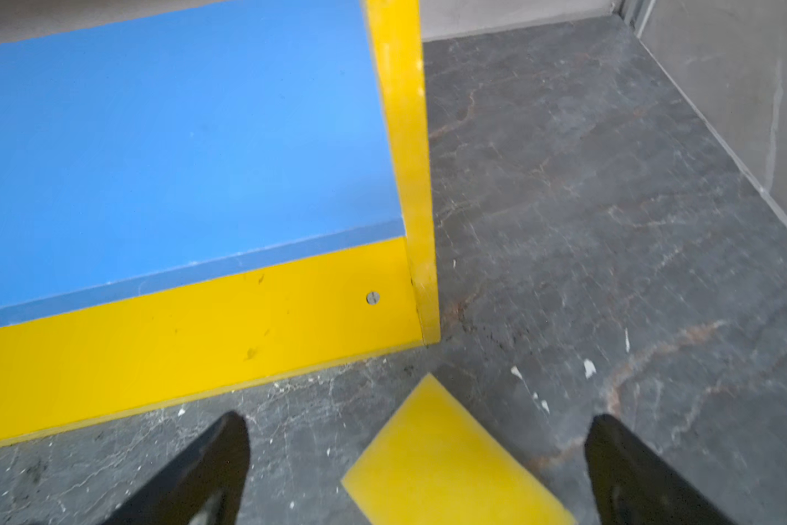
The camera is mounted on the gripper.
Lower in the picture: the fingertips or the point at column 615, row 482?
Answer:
the point at column 615, row 482
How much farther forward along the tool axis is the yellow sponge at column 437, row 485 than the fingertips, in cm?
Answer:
5.8 centimetres
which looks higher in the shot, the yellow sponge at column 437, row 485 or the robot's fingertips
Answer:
the robot's fingertips
